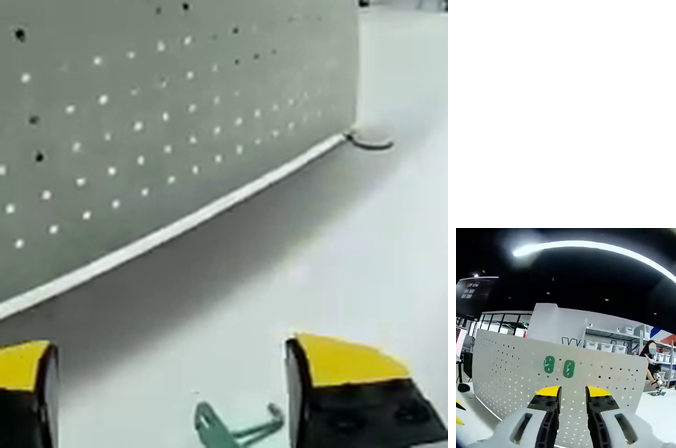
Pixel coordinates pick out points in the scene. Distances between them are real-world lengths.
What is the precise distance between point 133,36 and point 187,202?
146 mm

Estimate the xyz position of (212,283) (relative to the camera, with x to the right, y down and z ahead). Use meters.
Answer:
(-0.008, 0.042, 0.335)

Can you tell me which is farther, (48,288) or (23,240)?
(48,288)

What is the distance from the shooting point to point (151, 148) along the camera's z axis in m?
0.34

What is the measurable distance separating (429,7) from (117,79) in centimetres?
212.3

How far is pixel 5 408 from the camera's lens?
0.264 ft

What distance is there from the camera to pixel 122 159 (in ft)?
1.05

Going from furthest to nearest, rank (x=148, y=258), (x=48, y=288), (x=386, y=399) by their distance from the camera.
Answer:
1. (x=148, y=258)
2. (x=48, y=288)
3. (x=386, y=399)

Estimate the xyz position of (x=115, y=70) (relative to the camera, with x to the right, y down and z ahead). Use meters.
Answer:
(-0.070, -0.098, 0.290)

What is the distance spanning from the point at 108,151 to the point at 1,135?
0.262ft

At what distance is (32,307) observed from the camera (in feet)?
1.01

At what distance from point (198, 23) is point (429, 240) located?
0.25 metres

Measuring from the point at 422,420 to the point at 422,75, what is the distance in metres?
0.87

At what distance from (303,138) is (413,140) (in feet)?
0.53

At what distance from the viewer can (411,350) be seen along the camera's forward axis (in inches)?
10.48

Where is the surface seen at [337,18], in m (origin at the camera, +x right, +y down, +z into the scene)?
(0.126, -0.212, 0.463)

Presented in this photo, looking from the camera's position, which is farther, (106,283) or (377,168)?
(377,168)

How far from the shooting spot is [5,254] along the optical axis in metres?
0.28

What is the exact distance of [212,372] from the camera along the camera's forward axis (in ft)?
0.86

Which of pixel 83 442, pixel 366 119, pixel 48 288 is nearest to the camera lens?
pixel 83 442

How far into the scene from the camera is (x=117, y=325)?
297 mm

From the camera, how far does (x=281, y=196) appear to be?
44.0 cm

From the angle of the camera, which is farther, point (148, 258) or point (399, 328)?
point (148, 258)
